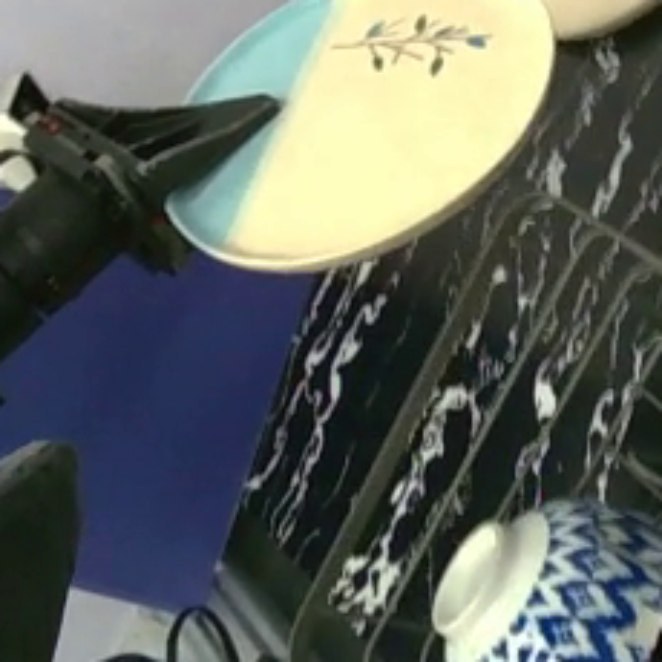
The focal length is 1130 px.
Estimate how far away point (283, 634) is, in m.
0.729
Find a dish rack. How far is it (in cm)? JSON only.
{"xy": [582, 375], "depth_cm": 59.0}
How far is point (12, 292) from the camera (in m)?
0.544
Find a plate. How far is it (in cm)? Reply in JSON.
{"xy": [404, 67], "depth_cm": 55.7}
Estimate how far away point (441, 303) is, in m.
0.721
